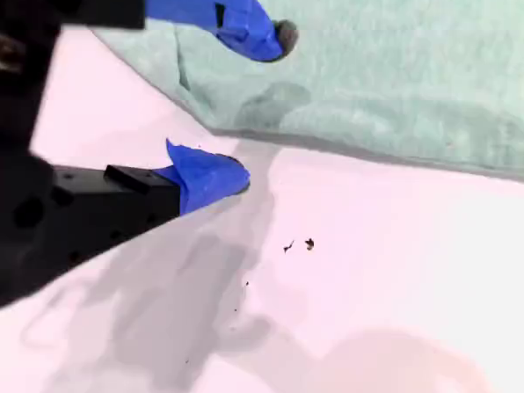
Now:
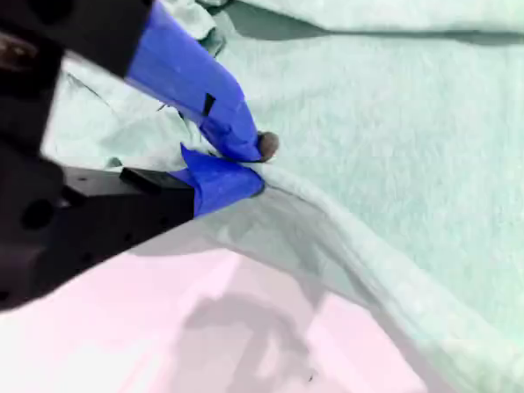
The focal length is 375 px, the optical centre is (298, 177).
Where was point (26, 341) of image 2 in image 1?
out of view
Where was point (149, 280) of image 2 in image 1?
[125, 120]
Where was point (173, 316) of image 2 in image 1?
[149, 152]
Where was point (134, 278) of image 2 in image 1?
[108, 117]
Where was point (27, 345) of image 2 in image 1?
out of view
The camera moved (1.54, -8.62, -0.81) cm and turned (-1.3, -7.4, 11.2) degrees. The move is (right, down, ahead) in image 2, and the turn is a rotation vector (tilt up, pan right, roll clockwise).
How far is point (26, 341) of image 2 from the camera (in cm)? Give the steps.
Match in image 1: out of view, so can't triangulate
Depth ≈ 24.8 cm
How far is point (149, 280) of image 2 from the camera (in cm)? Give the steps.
Match in image 1: (125, 120)
Lens distortion: too large to triangulate
Depth ≈ 21.7 cm
